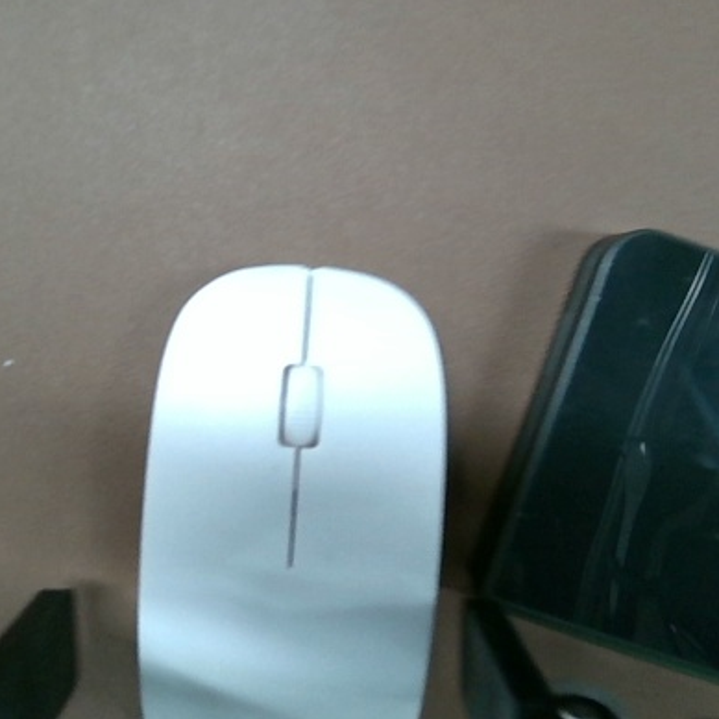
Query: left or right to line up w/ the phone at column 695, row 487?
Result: right
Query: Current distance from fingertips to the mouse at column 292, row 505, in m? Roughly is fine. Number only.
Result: 0.04
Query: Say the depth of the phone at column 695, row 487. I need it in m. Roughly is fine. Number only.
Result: 0.14
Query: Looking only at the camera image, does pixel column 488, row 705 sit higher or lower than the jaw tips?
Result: lower
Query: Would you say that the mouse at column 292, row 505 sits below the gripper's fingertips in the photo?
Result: no
